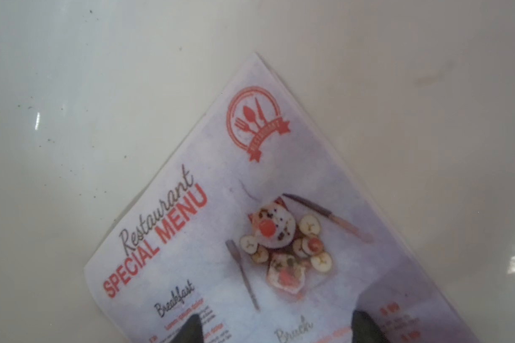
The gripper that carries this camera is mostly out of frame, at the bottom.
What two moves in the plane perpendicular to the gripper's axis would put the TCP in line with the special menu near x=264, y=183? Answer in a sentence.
To line the gripper up with the special menu near x=264, y=183 in its own frame, it should move 0.007 metres left and 0.038 metres up.
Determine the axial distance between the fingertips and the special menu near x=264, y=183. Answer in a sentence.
The axial distance from the jaws to the special menu near x=264, y=183 is 0.027 metres.
